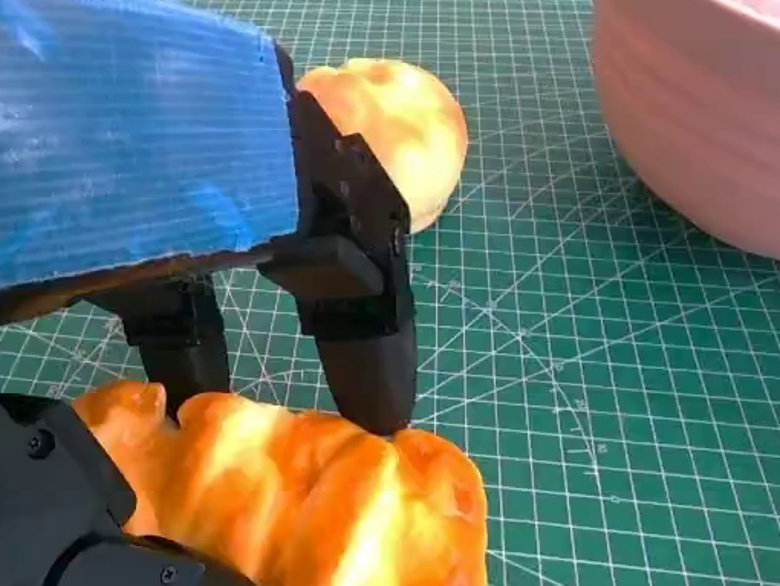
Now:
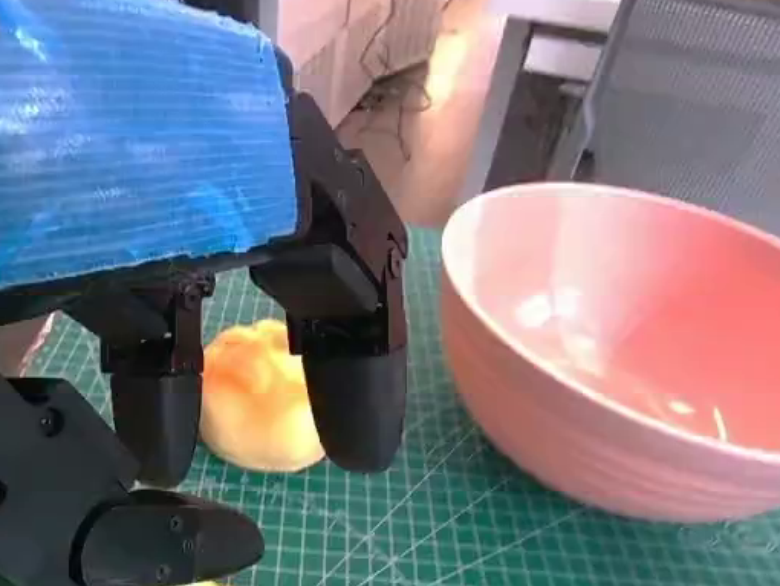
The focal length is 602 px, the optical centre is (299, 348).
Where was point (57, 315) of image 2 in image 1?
hidden
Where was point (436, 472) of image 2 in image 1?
[574, 238]
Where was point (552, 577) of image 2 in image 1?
[727, 354]
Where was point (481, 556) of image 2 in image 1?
[632, 330]
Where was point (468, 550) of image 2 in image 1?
[617, 324]
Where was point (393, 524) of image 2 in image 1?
[520, 295]
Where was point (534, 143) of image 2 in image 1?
out of view
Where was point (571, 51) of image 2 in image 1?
out of view
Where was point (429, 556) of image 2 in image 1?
[565, 330]
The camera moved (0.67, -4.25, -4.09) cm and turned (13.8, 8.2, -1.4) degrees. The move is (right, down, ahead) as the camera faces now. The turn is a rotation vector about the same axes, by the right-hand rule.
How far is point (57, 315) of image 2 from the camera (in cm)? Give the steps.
In image 1: hidden, so can't triangulate
Depth: about 36.1 cm
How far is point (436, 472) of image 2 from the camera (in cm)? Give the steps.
In image 1: (574, 238)
Lens distortion: small
With the camera's turn undone = (574, 238) rotated by (-13.8, -8.2, 1.4) degrees = (473, 392)
Shift in y = 392 - 472 = -80 px
Pixels from centre = 392 - 348 = 44 px
Depth = (focal length * move down - pixels from centre * move ahead) / shift = (602 * (-4.25) - 44 * (-4.09)) / (-80) = (-2558.5 - (-179.96)) / (-80) = -2378.54 / (-80) = 29.7 cm
